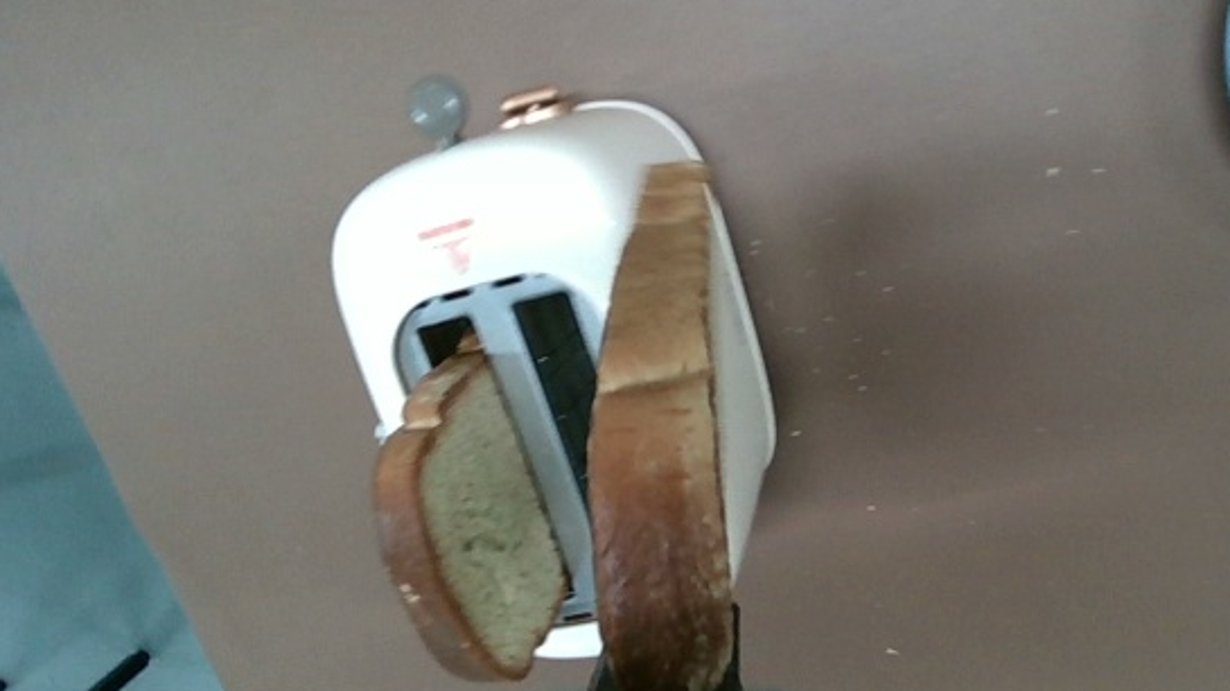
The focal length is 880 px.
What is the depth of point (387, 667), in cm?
60.0
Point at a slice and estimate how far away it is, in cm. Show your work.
Position in the image: (468, 545)
Edge pixels: (412, 394), (519, 676)
Size in the image = √((519 - 412)² + (676 - 394)²) = 302 px
Real size ≈ 10.9 cm
Depth = focal length × real size / size in the image = 880 × 10.9 / 302 = 31.8 cm
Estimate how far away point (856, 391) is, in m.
0.495
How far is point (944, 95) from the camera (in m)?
0.442
